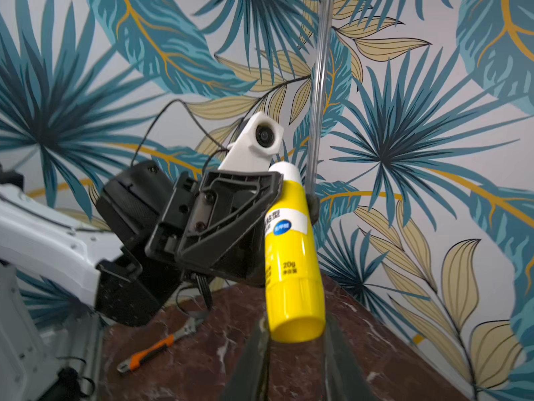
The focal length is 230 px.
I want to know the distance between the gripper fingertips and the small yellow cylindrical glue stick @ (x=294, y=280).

My estimate: 2.1 cm.

